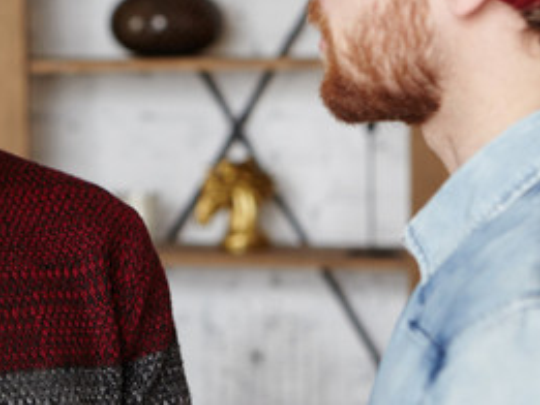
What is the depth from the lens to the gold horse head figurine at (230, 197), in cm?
395.1
